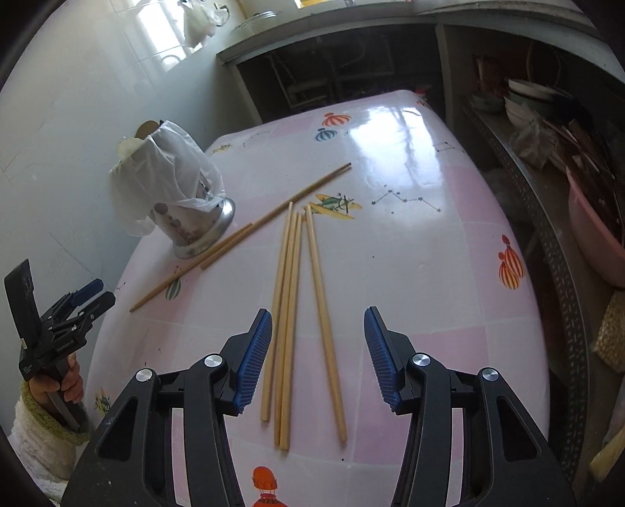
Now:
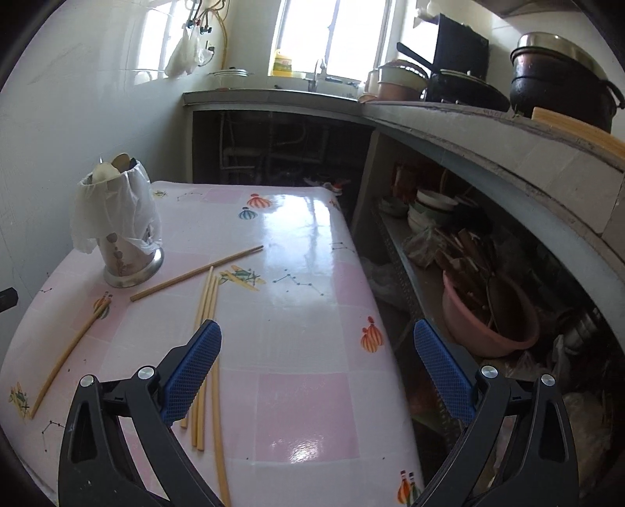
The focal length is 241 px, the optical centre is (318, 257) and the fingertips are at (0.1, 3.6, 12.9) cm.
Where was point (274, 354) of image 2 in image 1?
[386, 307]
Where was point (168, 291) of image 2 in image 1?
[243, 245]
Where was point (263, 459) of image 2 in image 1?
[362, 460]
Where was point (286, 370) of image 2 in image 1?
[402, 329]
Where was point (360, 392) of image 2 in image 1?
[500, 353]
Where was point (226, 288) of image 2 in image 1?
[312, 224]
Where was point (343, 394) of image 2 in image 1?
[479, 358]
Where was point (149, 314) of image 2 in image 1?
[222, 280]
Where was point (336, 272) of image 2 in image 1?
[449, 179]
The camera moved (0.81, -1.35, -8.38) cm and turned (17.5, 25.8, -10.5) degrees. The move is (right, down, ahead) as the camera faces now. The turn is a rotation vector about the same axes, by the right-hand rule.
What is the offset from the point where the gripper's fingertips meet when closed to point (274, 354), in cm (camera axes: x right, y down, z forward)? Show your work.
Match in image 1: (386, 307)
Lens distortion: too large to triangulate
Depth by eye ≈ 24.8 cm
Right of the camera ≈ -4.9 cm
Down from the camera ≈ 10.8 cm
From the fingertips = (right, down, depth) - fingertips = (-4.9, 10.8, 24.8) - (0.1, 3.6, 12.9) = (-5.0, 7.2, 11.9) cm
Between the fingers? no
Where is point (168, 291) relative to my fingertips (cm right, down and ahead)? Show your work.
Match in image 1: (243, 245)
Lens distortion: too large to triangulate
Depth by eye ≈ 28.9 cm
Right of the camera ≈ -21.2 cm
Down from the camera ≈ 4.8 cm
From the fingertips = (right, down, depth) - fingertips = (-21.2, 4.8, 28.9) - (0.1, 3.6, 12.9) = (-21.3, 1.2, 16.0) cm
Between the fingers? no
